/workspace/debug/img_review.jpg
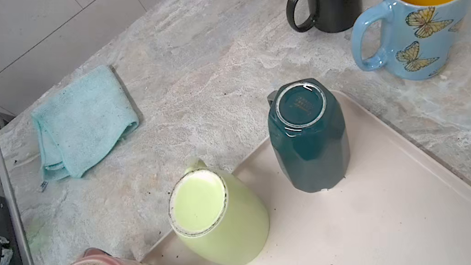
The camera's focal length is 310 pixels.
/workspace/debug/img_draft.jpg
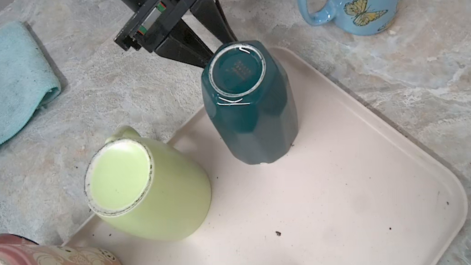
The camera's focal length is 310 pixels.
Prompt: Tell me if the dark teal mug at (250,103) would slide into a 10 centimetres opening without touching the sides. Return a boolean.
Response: True

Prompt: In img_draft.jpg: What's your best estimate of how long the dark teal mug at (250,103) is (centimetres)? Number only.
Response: 12.3

